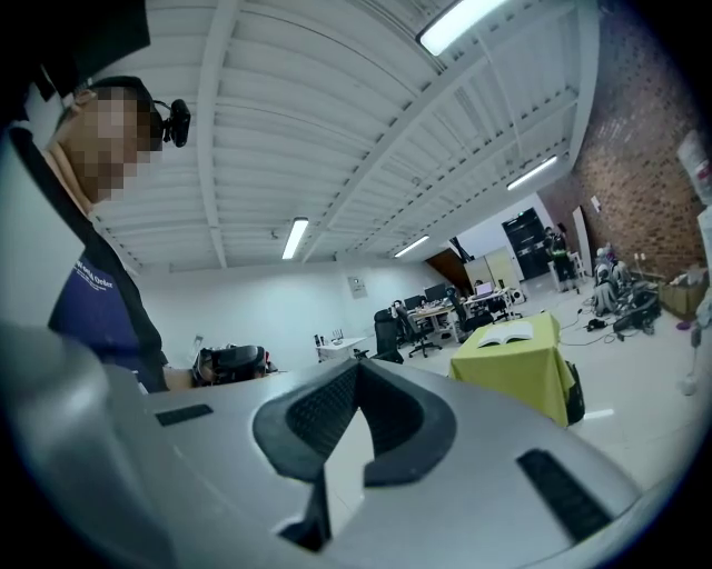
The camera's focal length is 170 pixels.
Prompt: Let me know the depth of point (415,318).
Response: Approx. 3863 mm

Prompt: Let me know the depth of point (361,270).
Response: Approx. 4724 mm

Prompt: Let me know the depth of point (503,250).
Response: Approx. 4957 mm

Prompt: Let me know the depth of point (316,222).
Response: Approx. 2959 mm

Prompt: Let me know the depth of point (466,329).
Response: Approx. 2532 mm

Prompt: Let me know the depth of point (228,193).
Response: Approx. 1681 mm

